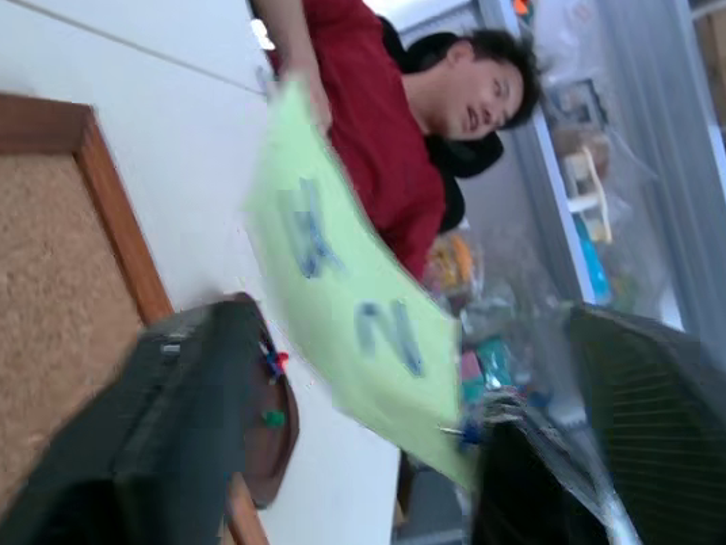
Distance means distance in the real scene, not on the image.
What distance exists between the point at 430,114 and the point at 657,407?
2.997ft

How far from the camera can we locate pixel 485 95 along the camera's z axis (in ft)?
3.032

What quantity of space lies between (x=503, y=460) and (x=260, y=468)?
0.620 feet

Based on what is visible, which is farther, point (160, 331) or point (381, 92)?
point (381, 92)

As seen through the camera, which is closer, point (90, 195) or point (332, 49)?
point (90, 195)

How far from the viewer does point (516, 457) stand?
10.5 cm

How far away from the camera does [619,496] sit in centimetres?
8.8

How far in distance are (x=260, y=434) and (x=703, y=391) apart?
0.246 meters

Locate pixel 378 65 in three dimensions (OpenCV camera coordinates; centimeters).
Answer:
(2.6, -34.3, 88.6)

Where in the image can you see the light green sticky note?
(355, 312)

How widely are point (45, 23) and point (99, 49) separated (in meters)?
0.038

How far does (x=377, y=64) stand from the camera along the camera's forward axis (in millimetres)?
885

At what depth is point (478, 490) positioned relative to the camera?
0.363 feet

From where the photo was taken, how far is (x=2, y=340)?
139 millimetres

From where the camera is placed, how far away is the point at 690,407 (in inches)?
2.59

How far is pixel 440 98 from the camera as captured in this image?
0.923 meters

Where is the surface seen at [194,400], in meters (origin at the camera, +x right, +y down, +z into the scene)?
(-0.021, 0.016, 0.065)

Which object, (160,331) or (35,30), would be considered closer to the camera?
(160,331)
